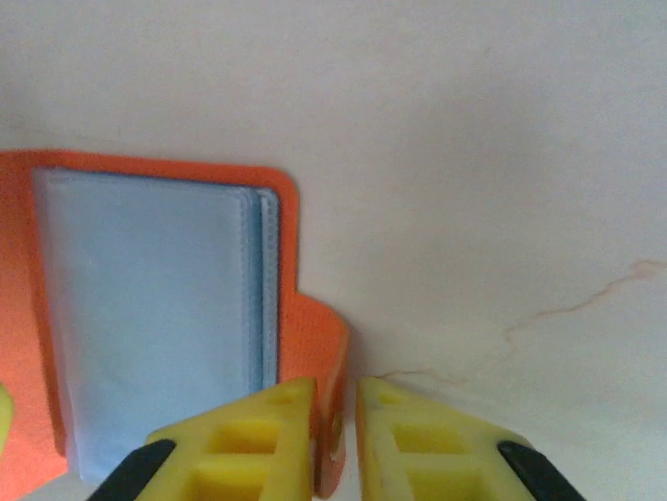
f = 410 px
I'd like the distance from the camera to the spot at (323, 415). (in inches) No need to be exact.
3 in

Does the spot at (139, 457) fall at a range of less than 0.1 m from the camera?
yes

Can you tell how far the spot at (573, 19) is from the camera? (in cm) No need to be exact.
7 cm

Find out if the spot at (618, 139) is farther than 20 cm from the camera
no

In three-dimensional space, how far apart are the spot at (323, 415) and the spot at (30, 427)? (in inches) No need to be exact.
4 in

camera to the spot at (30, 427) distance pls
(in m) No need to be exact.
0.13 m

